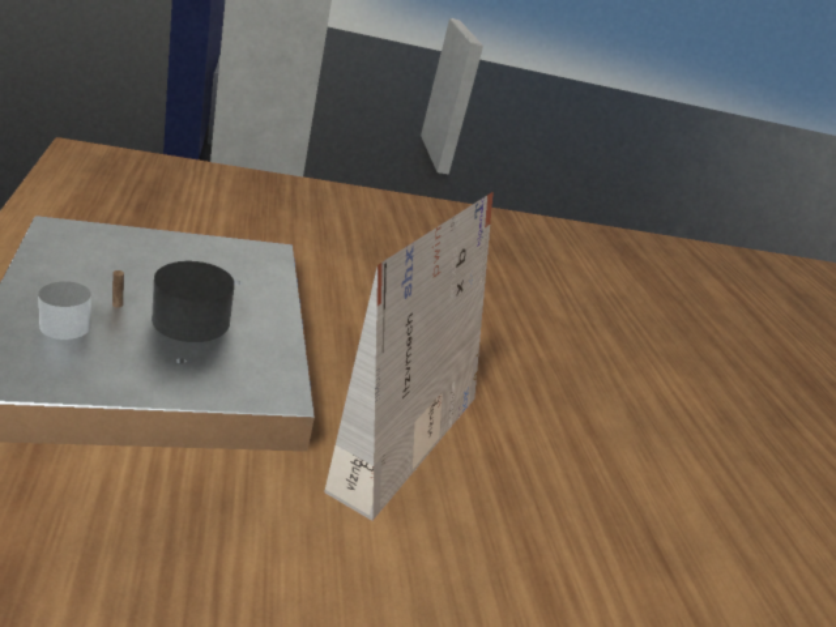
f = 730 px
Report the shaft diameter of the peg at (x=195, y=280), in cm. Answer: 4.5 centimeters
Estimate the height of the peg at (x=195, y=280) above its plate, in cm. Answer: 2.8 centimeters
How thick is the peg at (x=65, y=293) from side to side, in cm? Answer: 2.6 centimeters
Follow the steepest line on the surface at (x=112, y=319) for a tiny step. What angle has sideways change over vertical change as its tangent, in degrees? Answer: 90 deg
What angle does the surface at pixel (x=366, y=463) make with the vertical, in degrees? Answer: 0 deg
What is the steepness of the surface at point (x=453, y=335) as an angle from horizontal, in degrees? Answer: 78 deg
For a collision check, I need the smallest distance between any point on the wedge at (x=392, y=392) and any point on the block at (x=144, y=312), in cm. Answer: 2.4 centimeters
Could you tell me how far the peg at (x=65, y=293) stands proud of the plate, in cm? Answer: 2.1 centimeters
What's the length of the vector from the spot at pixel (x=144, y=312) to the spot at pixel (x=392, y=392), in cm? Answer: 17.3 centimeters
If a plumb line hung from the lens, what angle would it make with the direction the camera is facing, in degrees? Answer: 60 deg
